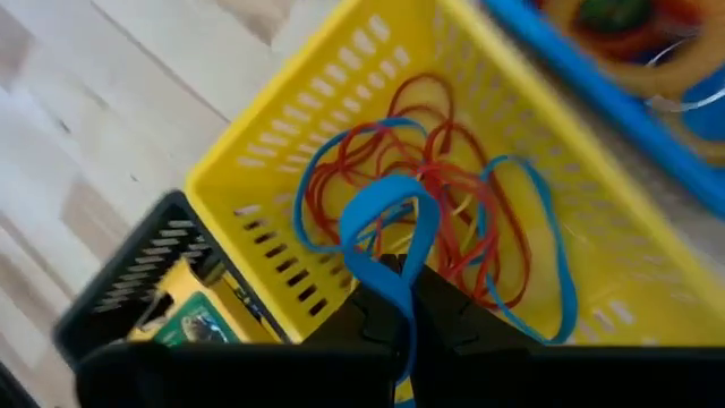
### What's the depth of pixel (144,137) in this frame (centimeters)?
roughly 21.5 cm

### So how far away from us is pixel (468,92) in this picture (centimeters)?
roughly 15.0 cm

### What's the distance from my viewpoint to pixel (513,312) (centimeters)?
roughly 15.8 cm

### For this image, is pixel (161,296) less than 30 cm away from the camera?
yes

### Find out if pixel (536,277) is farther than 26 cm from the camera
no

